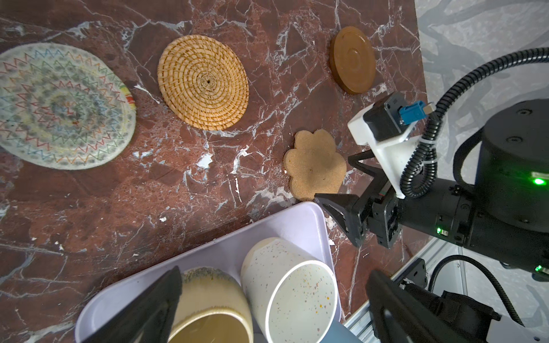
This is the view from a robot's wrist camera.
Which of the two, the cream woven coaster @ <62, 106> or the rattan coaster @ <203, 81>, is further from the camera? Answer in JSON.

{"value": "rattan coaster"}

